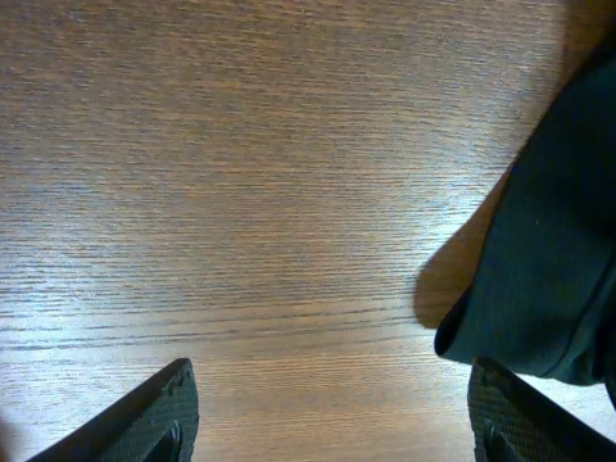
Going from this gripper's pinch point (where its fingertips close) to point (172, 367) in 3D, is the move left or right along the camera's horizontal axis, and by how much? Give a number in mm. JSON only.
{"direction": "left", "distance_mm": 33}

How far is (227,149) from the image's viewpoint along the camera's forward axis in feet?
0.50

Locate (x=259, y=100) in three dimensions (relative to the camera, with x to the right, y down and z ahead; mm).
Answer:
(-16, -45, 144)

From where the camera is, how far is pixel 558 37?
0.459 feet

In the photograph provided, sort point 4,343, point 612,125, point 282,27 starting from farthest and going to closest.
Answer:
point 4,343 > point 612,125 > point 282,27

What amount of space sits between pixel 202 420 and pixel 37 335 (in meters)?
0.09

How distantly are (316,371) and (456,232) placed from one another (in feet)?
0.33

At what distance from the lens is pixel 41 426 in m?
0.22

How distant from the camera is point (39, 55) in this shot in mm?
133

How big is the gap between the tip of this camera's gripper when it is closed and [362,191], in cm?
8.7

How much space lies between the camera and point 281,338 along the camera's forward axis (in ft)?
0.67

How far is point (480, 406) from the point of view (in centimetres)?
8.6

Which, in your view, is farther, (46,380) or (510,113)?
(46,380)

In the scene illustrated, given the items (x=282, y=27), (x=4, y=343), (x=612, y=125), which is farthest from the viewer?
(x=4, y=343)

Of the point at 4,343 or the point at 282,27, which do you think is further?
the point at 4,343

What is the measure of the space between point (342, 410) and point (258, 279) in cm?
10.5

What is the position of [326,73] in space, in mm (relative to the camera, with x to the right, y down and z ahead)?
(6, -53, 141)

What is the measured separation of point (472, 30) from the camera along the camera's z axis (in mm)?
137

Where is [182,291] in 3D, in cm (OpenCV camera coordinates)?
(-5.4, 2.6, 18.3)

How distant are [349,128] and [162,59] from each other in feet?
0.22

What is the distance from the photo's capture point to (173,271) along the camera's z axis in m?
0.18

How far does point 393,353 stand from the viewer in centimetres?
21.5

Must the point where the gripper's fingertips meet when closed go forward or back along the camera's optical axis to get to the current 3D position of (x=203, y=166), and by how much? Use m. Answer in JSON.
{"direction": "forward", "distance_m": 0.060}

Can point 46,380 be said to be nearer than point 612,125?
No

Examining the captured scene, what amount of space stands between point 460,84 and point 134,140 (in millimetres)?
117

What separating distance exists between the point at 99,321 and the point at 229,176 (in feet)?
0.30

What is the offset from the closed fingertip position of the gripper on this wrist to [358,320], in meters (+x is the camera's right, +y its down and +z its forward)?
(0.019, 0.009, 0.106)
